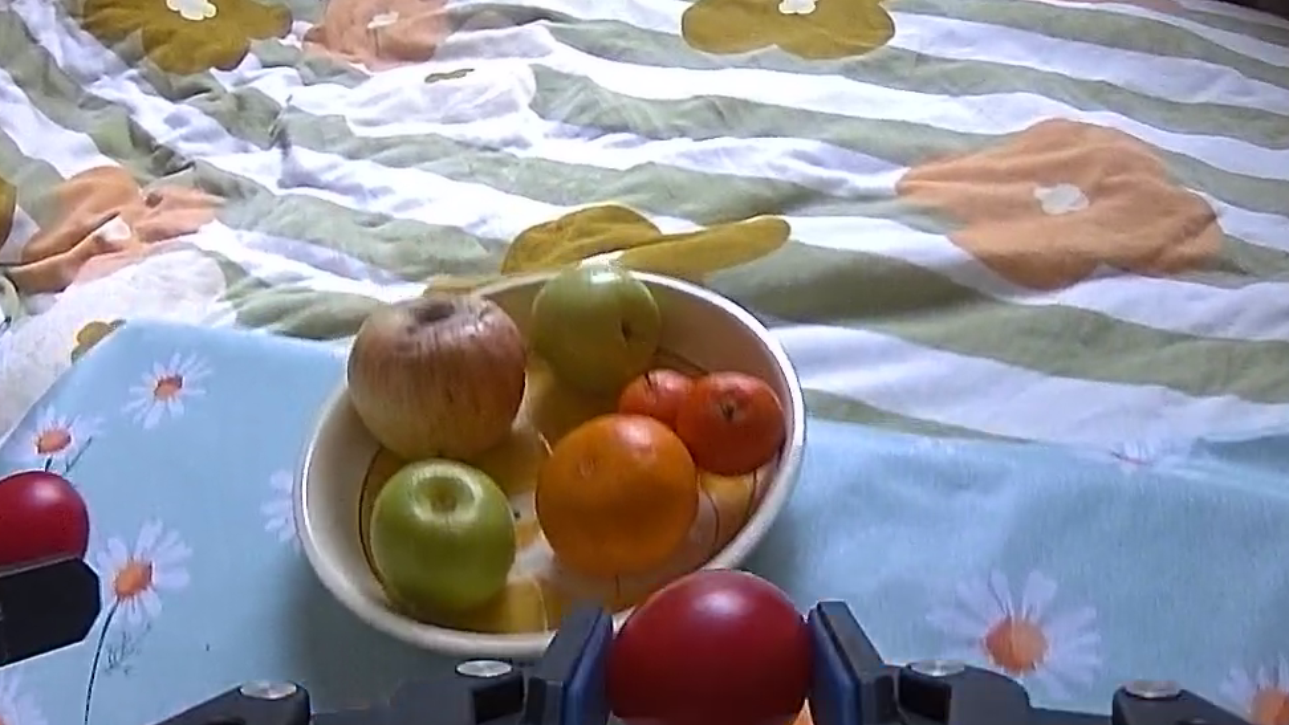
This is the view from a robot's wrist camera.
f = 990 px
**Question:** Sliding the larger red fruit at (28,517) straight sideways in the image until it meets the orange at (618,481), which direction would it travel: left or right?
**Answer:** Right.

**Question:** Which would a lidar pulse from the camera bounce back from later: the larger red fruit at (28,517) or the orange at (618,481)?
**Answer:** The orange.

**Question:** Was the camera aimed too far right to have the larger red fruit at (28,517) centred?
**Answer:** Yes.

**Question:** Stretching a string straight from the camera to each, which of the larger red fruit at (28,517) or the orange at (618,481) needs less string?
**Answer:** The larger red fruit.

